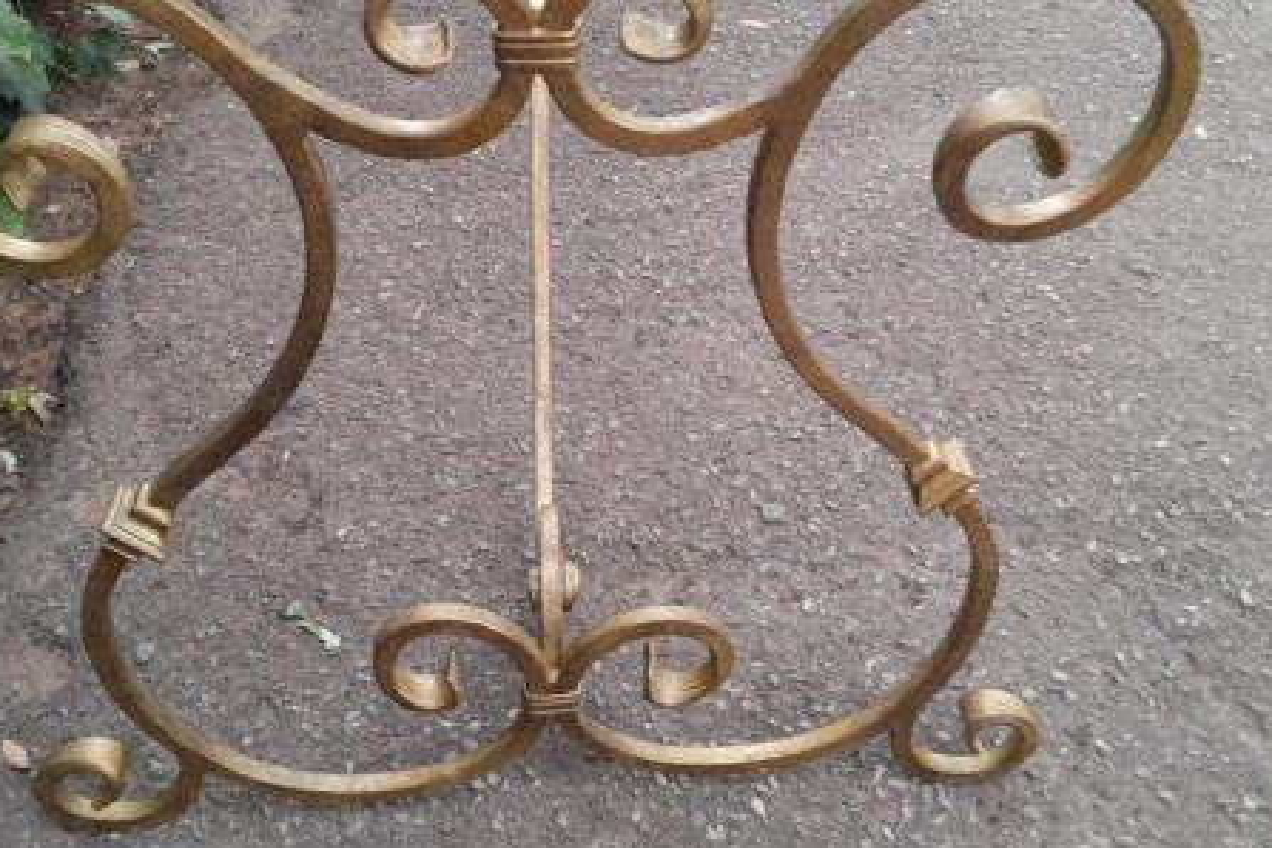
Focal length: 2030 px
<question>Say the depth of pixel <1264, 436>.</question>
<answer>1.72 m</answer>
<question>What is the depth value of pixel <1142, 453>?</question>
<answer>1.70 m</answer>
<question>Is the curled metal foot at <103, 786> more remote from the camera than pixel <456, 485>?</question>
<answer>no</answer>
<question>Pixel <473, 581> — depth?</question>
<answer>1.59 m</answer>
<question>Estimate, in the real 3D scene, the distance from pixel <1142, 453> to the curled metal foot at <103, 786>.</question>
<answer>0.88 m</answer>
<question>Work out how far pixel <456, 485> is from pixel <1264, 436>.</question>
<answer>0.68 m</answer>
